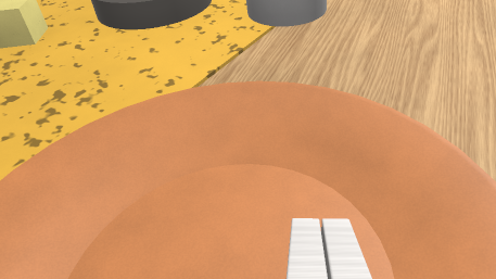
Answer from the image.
Q1. Estimate the left/right move needed to align the gripper with the roll of tape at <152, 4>.
A1. 12.2 centimetres to the left

Q2. Is the tool tip closer to the cube or point <80, 115>?
A2. point <80, 115>

Q3. What's the depth to the roll of tape?
A3. 33.5 centimetres

Q4. Along the approach direction, how far must the gripper still advance to reach the plate at <236, 195>?
A4. 5.9 centimetres

